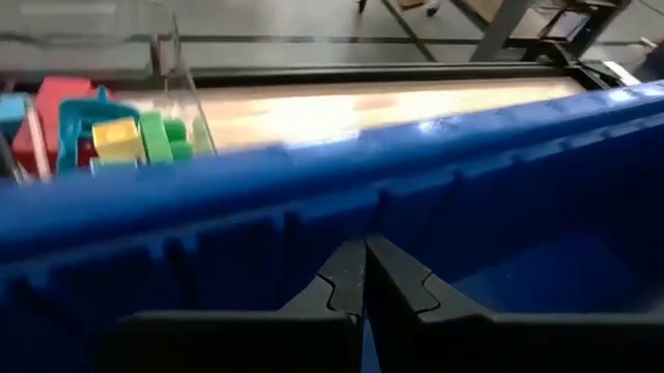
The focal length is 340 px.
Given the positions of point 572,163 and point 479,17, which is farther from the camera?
point 479,17

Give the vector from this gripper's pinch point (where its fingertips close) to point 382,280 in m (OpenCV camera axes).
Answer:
(0.001, 0.002, -0.031)

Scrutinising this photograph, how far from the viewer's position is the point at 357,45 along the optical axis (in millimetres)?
2133

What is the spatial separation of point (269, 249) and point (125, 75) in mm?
356

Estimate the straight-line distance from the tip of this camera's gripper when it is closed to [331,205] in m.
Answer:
0.018

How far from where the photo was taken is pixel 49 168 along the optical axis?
26.3cm

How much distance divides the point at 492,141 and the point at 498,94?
48.4 cm

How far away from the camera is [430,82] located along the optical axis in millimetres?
533

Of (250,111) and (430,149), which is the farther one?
(250,111)

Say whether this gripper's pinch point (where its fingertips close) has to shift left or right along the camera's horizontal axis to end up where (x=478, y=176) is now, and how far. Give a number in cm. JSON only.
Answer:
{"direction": "right", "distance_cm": 5.0}

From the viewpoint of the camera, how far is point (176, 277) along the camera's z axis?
0.355ft

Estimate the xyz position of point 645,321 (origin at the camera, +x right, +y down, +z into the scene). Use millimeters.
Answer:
(33, 14, 35)

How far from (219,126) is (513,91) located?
48.5cm

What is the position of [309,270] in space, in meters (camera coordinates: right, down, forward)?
(-0.010, 0.033, 0.134)

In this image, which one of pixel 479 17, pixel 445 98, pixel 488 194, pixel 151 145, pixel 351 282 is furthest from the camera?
pixel 479 17

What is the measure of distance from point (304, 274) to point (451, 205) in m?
0.070

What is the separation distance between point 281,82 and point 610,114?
36.2 centimetres

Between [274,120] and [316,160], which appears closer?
[316,160]

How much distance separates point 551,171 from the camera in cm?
16.9

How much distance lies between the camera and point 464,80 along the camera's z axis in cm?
55.8

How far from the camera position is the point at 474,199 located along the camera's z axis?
15.3 cm

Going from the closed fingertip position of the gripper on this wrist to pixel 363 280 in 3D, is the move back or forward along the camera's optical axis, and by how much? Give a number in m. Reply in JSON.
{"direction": "back", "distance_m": 0.037}

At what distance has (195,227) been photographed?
10.0cm

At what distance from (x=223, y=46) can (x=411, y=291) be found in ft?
6.707

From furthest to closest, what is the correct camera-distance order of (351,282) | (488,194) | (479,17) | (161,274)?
1. (479,17)
2. (488,194)
3. (161,274)
4. (351,282)

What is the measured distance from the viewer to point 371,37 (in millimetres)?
2210

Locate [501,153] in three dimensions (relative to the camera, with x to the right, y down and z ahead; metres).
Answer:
(0.072, -0.015, 0.145)
